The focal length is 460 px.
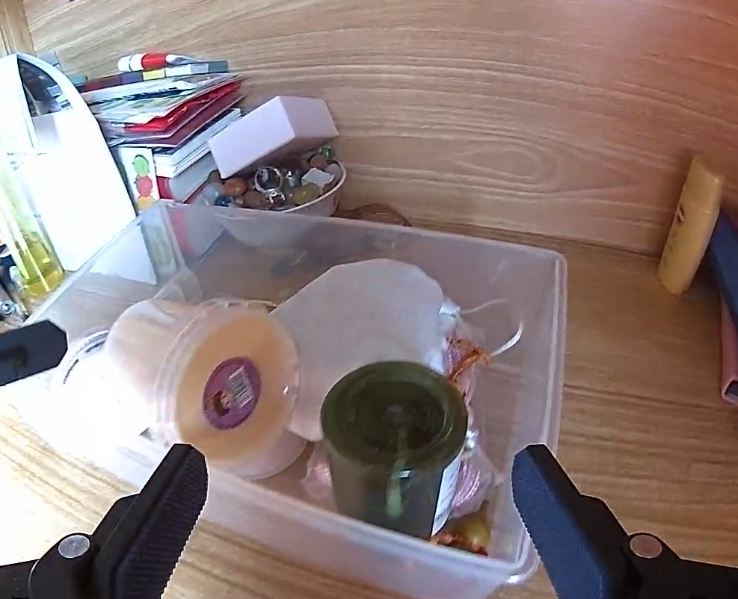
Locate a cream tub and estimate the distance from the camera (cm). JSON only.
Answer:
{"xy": [214, 382], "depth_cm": 15.9}

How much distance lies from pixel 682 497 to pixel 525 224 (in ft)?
0.797

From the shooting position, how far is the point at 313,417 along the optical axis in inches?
6.83

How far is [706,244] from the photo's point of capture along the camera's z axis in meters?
0.259

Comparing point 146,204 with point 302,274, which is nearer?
point 302,274

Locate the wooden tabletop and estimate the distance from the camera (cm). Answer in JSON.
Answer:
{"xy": [626, 359], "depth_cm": 25.5}

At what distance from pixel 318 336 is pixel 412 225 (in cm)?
21.8

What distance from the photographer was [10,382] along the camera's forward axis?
11.9 cm

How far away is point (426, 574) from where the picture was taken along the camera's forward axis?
13.0cm

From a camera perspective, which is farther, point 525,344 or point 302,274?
point 302,274

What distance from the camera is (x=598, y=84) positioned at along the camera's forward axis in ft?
0.898

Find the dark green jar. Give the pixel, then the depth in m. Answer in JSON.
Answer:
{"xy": [394, 434], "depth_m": 0.118}

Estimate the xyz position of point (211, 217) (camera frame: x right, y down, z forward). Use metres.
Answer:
(-0.098, -0.052, 0.277)

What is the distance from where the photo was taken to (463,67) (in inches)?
11.83

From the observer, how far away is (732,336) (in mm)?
234

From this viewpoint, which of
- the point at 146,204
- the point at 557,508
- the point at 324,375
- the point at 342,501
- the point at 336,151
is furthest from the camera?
the point at 336,151

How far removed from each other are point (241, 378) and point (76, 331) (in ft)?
0.448

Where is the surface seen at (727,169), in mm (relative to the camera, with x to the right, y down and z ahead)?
(275, -105, 267)

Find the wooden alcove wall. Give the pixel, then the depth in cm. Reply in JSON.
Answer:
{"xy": [588, 83], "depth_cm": 27.6}

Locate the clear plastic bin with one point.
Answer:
(536, 314)

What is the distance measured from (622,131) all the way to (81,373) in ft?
1.225

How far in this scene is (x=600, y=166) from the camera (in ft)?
1.021
